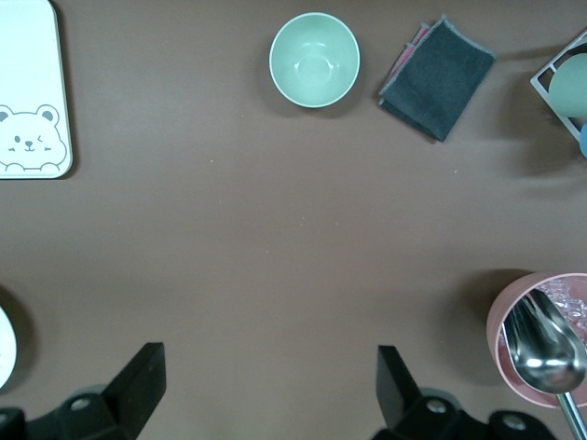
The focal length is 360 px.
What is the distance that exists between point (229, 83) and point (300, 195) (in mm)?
196

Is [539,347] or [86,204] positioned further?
[86,204]

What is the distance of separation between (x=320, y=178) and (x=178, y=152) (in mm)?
221

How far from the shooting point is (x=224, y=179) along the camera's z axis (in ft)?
1.822

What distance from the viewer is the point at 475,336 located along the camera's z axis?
57.3 cm

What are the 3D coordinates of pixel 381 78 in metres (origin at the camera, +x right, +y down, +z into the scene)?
(0.128, -0.205, 0.522)

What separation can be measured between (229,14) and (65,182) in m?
0.361

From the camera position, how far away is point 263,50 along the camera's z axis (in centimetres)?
52.4

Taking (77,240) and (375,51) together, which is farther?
(77,240)

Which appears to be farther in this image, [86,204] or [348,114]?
[86,204]

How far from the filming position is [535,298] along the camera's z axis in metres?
0.516

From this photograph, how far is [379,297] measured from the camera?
0.571m

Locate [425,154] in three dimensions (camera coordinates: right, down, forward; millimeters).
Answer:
(197, -98, 535)

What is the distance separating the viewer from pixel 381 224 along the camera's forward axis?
1.817 ft

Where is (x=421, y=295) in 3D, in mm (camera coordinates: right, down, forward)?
(203, 121, 568)

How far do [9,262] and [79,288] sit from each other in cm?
12.2

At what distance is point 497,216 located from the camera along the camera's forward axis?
21.39 inches

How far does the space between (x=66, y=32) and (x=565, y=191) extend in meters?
0.781

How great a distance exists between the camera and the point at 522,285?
48.2cm

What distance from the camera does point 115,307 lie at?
59.6 cm

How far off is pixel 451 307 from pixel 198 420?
468 mm
